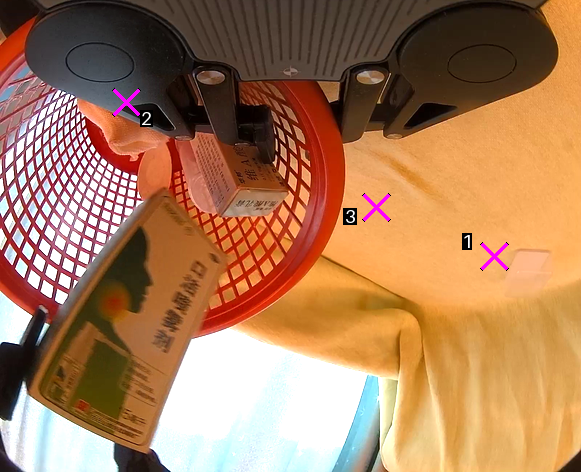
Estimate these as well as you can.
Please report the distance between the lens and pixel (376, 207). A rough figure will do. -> 31 cm
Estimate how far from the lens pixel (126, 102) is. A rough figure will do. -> 6 cm
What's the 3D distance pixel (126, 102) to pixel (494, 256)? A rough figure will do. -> 41 cm
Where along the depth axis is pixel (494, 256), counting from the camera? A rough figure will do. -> 29 cm
